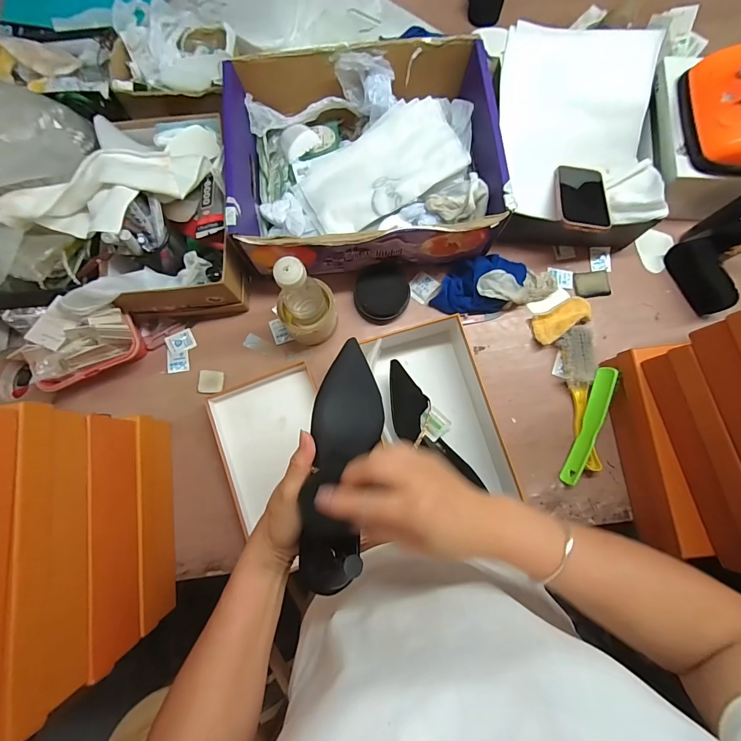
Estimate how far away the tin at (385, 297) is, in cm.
63.8
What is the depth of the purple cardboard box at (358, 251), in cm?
61.6
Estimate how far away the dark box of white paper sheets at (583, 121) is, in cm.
63.3
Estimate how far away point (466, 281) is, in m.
0.612
